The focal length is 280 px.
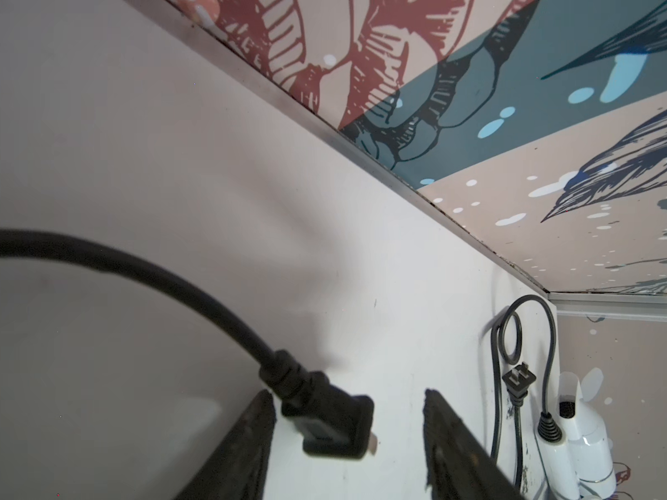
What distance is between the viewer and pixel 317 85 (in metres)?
0.139

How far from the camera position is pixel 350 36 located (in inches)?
4.52

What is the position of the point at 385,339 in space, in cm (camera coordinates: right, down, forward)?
(2.8, 4.4, 14.9)

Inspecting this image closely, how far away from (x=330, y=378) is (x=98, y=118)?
0.112m

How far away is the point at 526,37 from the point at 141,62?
0.456ft

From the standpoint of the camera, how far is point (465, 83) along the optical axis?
0.432 feet

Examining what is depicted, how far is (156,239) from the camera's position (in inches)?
3.16

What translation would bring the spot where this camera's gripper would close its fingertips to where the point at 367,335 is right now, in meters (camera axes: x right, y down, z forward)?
(0.013, -0.009, 0.044)

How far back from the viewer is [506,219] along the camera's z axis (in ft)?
0.879

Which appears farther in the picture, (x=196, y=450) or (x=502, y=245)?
(x=502, y=245)

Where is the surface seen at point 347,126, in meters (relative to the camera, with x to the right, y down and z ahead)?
(0.009, -0.068, 0.163)

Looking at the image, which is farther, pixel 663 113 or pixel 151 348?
pixel 663 113

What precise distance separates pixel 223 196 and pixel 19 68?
0.162 feet

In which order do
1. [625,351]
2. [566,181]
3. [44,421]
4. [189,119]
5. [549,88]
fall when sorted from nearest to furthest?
[44,421]
[189,119]
[549,88]
[566,181]
[625,351]

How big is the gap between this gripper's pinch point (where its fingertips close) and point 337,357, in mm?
29

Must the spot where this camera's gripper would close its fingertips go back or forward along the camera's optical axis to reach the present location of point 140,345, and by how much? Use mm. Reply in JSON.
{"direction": "back", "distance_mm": 19}

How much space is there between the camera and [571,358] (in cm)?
56.0

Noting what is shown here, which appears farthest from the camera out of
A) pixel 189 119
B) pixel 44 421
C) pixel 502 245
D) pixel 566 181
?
pixel 502 245

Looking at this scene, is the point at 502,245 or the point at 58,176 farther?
the point at 502,245

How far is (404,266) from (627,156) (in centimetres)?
16.1

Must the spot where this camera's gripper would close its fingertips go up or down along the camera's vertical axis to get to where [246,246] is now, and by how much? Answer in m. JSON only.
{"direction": "up", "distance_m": 0.050}

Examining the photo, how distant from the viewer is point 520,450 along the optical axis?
0.292 meters

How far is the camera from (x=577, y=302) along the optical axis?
1.811 ft

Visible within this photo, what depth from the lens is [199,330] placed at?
87 mm

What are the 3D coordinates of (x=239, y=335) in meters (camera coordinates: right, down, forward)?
(-0.027, 0.023, 0.084)

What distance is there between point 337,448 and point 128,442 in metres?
0.059

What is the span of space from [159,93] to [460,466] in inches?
4.79
